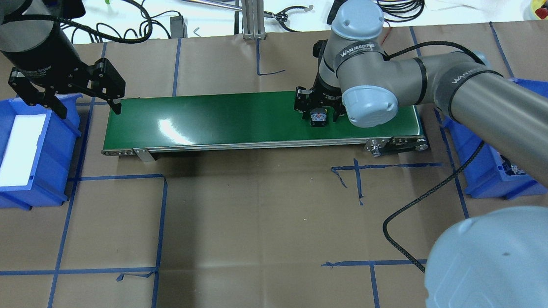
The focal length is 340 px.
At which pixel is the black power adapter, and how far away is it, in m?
(178, 26), 1.212 m
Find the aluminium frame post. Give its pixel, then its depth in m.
(252, 11), 0.975 m
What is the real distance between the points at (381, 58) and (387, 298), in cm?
50.3
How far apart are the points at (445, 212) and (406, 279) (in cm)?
19.4
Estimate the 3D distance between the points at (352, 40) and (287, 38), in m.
0.563
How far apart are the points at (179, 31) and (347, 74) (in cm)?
85.0
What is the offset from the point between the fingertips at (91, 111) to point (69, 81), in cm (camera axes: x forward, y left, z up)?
-9.0, -1.2, 2.5
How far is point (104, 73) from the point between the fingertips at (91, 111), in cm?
12.0
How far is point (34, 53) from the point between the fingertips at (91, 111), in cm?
16.1
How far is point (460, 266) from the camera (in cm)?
23.8
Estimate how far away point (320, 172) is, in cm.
87.5
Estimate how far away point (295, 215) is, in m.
0.834
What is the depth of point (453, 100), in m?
0.475
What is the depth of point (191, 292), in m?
0.773
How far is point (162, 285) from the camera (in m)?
0.781
